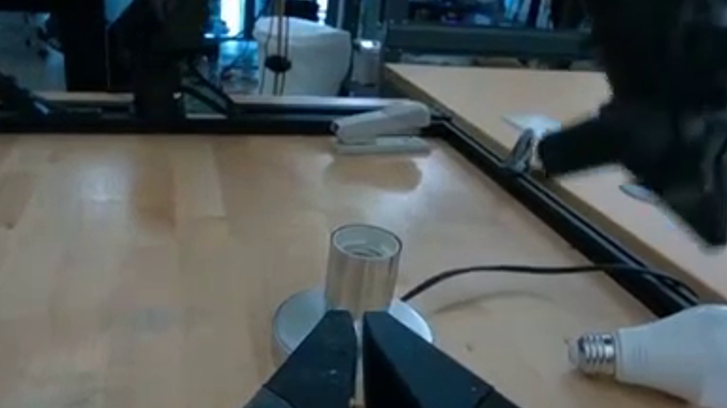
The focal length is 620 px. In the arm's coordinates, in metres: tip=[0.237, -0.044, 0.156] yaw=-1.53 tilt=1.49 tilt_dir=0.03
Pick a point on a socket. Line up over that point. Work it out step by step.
Socket: pixel (359, 286)
Spot straight below the gripper: below the image
Gap right in the image ≈ 0.032 m
Gap up in the image ≈ 0.205 m
Image right, in the arm's axes = (cos(yaw), sin(yaw)) = (cos(-1.53), sin(-1.53)) = (0.041, -0.999)
Image up, in the arm's axes = (-sin(yaw), cos(yaw)) = (0.999, 0.041)
Move = gap right × image right + gap up × image up = 0.032 × (0.041, -0.999) + 0.205 × (0.999, 0.041) = (0.206, -0.024) m
New position = tip + move = (0.237, -0.044) + (0.206, -0.024) = (0.443, -0.068) m
Distance to move = √(0.206² + (-0.024)²) = 0.207 m
Lined up already (within 0.02 m)? 0.207 ≥ 0.02, so no
